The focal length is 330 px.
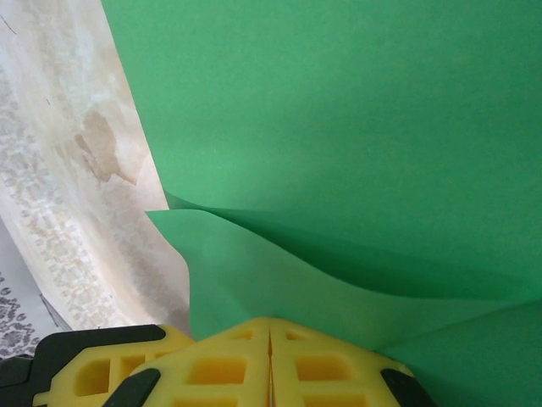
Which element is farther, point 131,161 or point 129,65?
point 131,161

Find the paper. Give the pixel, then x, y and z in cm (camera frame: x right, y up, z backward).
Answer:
(279, 280), at (0.2, -1.7, -7.9)

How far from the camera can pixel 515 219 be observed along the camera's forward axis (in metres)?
0.042

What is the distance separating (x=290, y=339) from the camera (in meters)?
0.077

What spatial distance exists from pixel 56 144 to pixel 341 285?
15.8cm

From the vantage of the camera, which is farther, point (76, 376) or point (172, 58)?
point (76, 376)

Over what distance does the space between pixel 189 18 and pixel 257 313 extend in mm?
73

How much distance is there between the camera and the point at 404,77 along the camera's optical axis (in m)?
0.044

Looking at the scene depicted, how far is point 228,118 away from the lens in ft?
0.229

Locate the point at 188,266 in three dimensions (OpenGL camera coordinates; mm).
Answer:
(-27, -19, -107)

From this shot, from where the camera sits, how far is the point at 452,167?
0.045m

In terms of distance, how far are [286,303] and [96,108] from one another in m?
0.091

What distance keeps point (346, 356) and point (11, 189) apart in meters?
0.368

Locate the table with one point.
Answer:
(76,161)

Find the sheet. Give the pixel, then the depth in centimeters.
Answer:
[356,110], 5.1 centimeters

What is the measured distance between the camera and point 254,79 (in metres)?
0.060

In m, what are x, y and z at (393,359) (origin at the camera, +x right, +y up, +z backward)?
(0.025, -0.031, -0.066)

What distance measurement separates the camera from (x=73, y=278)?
28.3cm

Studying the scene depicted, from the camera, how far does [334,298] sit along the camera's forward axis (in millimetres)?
69

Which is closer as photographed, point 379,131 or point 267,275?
point 379,131
